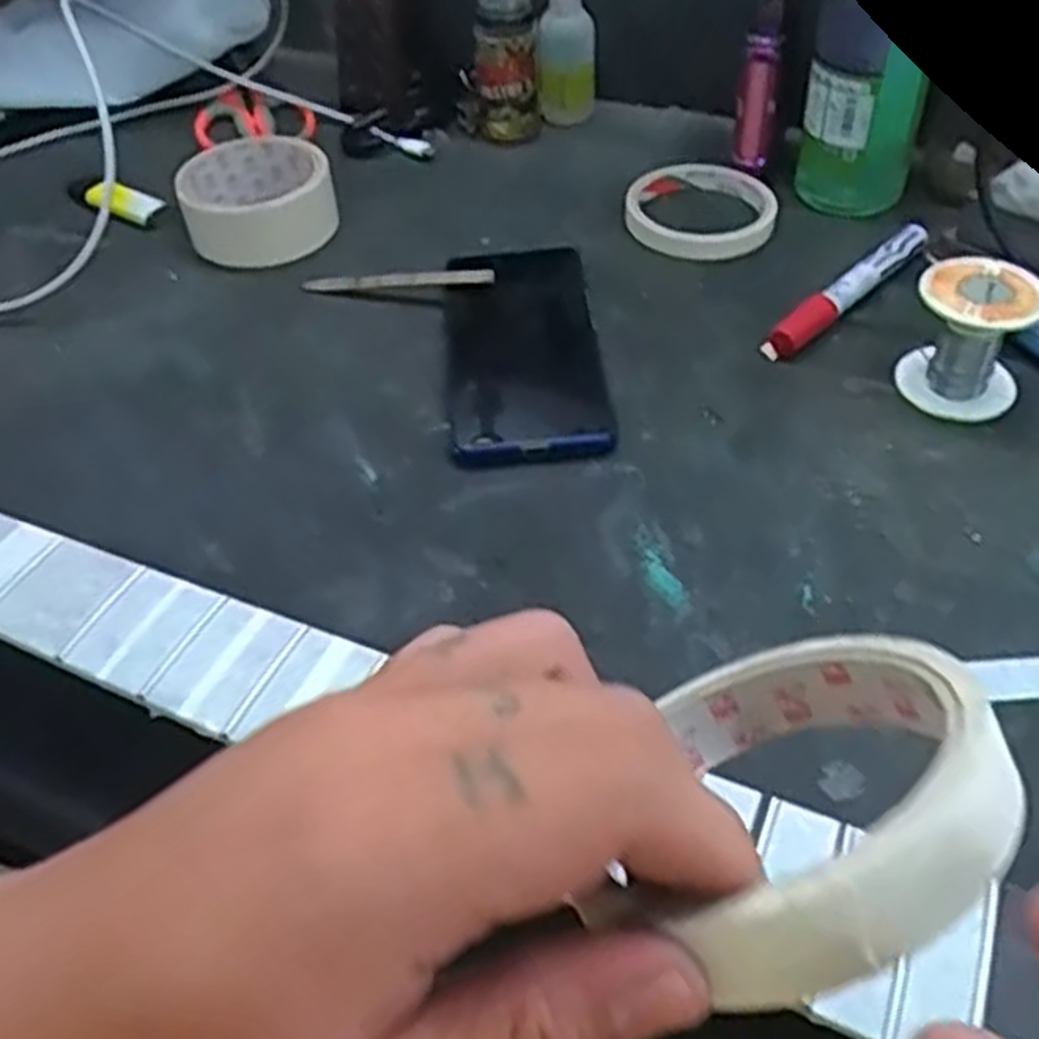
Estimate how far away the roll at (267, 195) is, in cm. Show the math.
Edge pixels: (176, 200), (337, 200)
Physical span parallel to the image plane: about 10.0 cm
Apparent span = 337 - 176 = 161 px
Focal length: about 1000 px
Depth = focal length * physical span / apparent span = 1000 * 10.0 / 161 = 62.1 cm
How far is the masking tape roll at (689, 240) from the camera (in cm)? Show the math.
Edge pixels: (623, 210), (779, 210)
Physical span parallel to the image plane: about 9.6 cm
Apparent span = 779 - 623 = 156 px
Depth = focal length * physical span / apparent span = 1000 * 9.6 / 156 = 61.5 cm
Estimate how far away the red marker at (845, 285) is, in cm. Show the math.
Edge pixels: (763, 357), (924, 226)
Physical span parallel to the image plane: about 11.2 cm
Apparent span = sqrt((924 - 763)^2 + (357 - 226)^2) = 208 px
Depth = focal length * physical span / apparent span = 1000 * 11.2 / 208 = 53.8 cm
